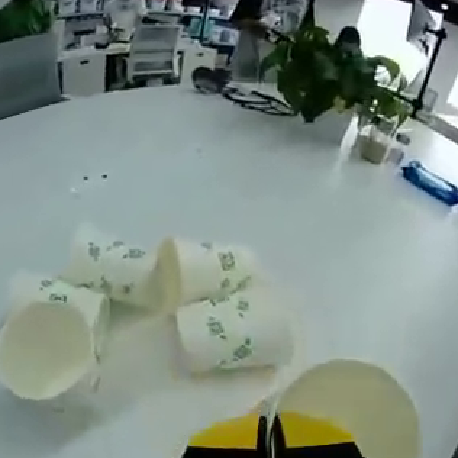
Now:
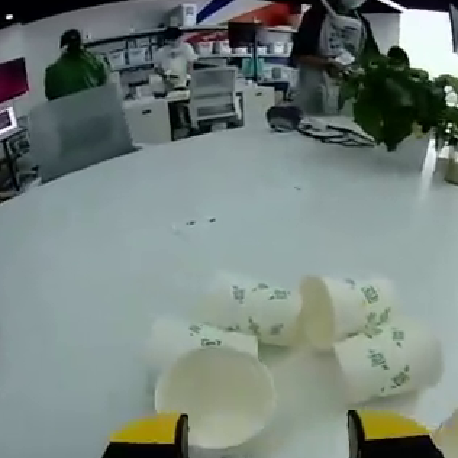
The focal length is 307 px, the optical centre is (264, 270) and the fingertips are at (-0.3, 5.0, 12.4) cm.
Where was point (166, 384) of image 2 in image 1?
[5, 336]
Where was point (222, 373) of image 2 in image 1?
[53, 328]
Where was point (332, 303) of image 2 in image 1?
[180, 266]
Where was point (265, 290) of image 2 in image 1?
[120, 248]
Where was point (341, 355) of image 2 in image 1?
[180, 320]
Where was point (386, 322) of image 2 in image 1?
[241, 291]
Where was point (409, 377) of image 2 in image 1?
[251, 351]
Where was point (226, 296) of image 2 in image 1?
[83, 252]
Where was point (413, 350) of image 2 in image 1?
[257, 322]
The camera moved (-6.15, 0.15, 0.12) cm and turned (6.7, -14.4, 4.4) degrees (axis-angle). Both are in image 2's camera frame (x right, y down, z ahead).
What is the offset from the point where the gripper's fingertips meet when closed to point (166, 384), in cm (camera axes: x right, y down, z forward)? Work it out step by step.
Same point in image 1: (5, 336)
Lens distortion: too large to triangulate
Depth by eye ≈ 17.6 cm
Right of the camera ≈ -6.1 cm
Down from the camera ≈ 7.1 cm
Offset = (right, down, depth) − fingertips = (-6.1, 7.1, 17.6) − (-0.3, 5.0, 12.4) = (-5.8, 2.1, 5.2) cm
Between the fingers? no
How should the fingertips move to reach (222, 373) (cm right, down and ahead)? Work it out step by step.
Same point in image 1: (53, 328)
Lens distortion: too large to triangulate
Depth by eye ≈ 18.5 cm
Right of the camera ≈ -2.7 cm
Down from the camera ≈ 6.5 cm
Offset = (right, down, depth) − fingertips = (-2.7, 6.5, 18.5) − (-0.3, 5.0, 12.4) = (-2.4, 1.5, 6.1) cm
Between the fingers? no
